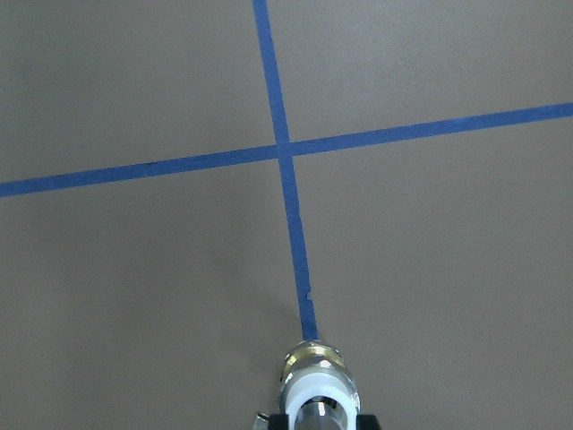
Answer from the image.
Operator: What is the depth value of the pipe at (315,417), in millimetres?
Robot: 190 mm
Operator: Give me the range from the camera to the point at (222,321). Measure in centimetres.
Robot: 28.3 cm
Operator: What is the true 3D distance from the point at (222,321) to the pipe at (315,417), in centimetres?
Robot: 11.1 cm
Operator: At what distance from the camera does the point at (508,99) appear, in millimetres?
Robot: 292 mm
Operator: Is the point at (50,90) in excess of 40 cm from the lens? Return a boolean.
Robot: False
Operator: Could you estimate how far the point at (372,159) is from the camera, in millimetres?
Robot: 290 mm
